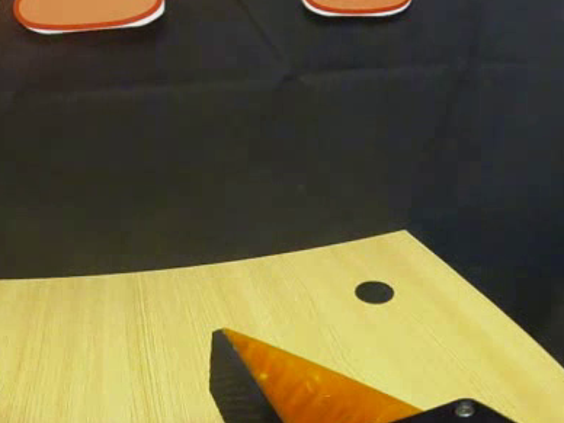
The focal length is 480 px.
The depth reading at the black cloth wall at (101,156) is 0.49m.
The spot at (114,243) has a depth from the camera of 0.57m.
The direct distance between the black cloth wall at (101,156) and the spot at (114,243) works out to 0.15m.
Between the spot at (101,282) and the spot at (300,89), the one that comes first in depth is the spot at (300,89).
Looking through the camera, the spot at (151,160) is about 0.51m away.
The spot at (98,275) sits 0.60m from the camera.
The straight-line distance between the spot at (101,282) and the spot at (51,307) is 0.08m.
